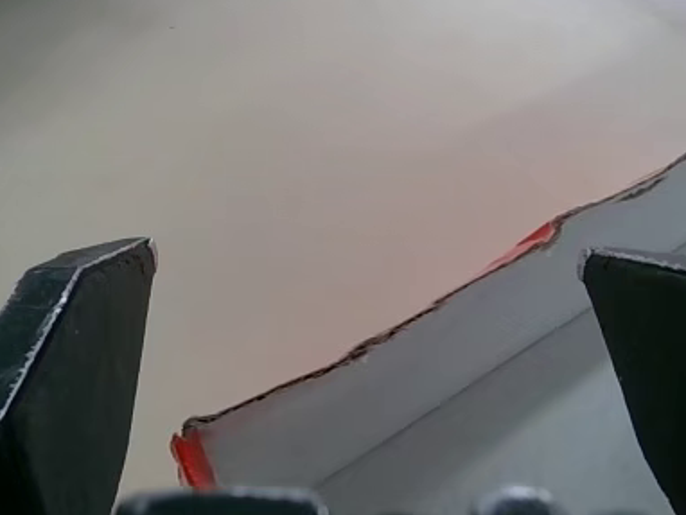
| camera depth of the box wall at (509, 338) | 18.3 cm |
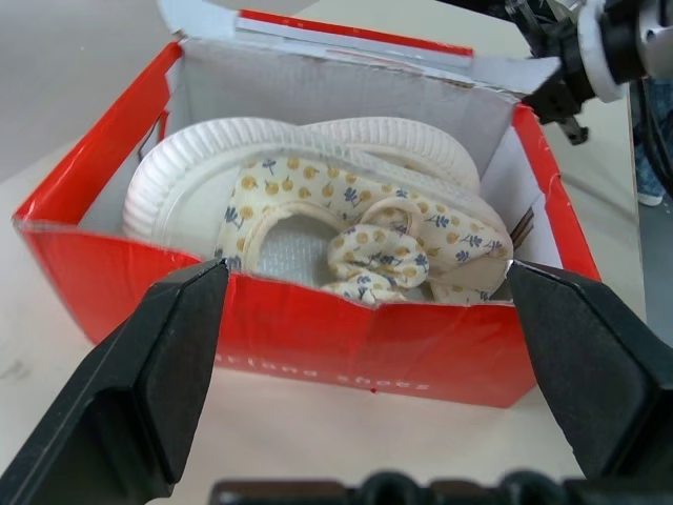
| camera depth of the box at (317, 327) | 14.6 cm |
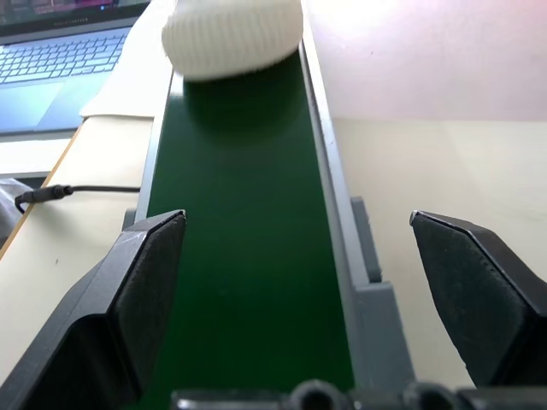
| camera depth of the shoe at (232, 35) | 19.0 cm |
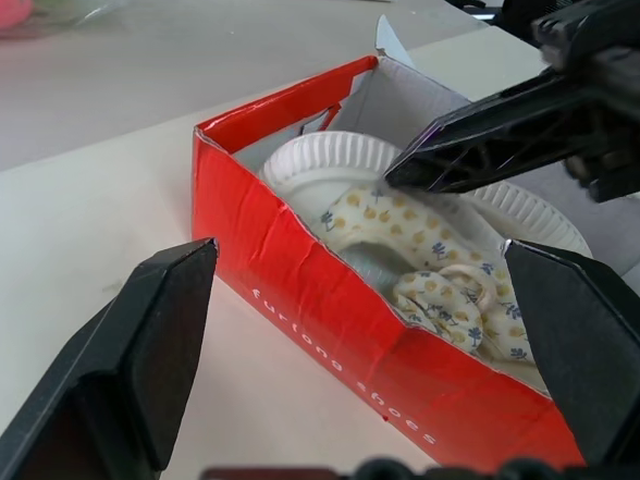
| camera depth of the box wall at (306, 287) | 17.0 cm |
